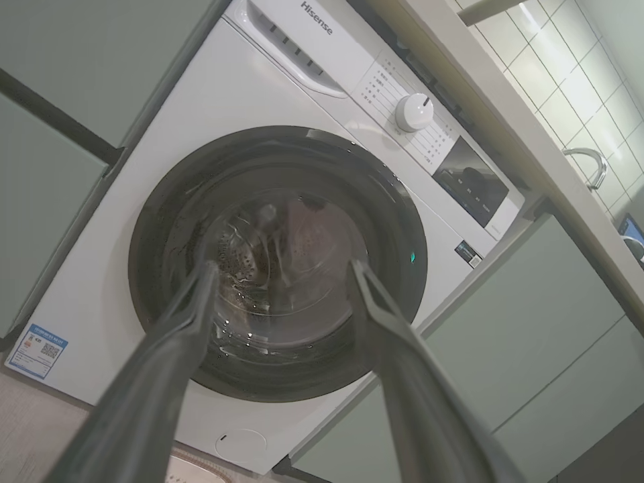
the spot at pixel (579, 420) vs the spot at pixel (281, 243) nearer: The spot at pixel (281, 243).
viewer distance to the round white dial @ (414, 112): 50.9 centimetres.
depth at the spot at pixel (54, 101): 40.3 centimetres.
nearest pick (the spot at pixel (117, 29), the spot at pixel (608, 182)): The spot at pixel (117, 29).
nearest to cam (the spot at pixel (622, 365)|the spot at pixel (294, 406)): The spot at pixel (294, 406).
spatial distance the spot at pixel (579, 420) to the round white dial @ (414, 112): 98.7 centimetres.
